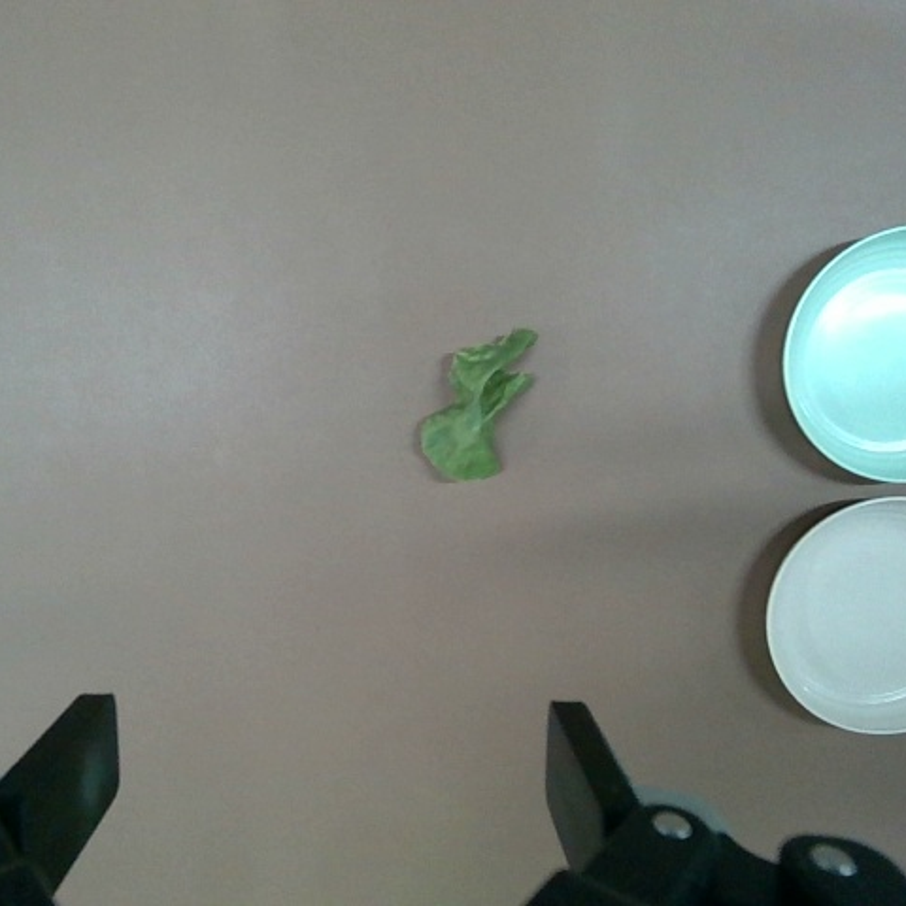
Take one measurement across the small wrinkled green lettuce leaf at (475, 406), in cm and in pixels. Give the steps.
Real size ≈ 11.8 cm
Edges: (449, 478), (501, 338)
Apparent size = sqrt((501 - 449)^2 + (478 - 338)^2) = 149 px
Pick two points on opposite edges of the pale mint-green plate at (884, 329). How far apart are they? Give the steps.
Real size ≈ 19.1 cm
Edges: (880, 233), (880, 480)
Apparent size = 480 - 233 = 247 px
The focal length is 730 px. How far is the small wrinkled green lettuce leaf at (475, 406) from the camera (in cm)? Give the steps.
Depth = focal length * real size / apparent size = 730 * 11.8 / 149 = 57.8 cm
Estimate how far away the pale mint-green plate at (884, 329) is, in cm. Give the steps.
Depth = focal length * real size / apparent size = 730 * 19.1 / 247 = 56.4 cm
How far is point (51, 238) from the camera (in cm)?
59.0
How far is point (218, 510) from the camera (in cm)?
61.3
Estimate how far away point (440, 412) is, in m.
0.596
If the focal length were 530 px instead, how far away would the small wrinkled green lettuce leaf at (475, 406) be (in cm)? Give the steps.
Depth = focal length * real size / apparent size = 530 * 11.8 / 149 = 42.0 cm
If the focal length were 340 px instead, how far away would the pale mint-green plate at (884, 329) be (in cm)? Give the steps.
Depth = focal length * real size / apparent size = 340 * 19.1 / 247 = 26.3 cm
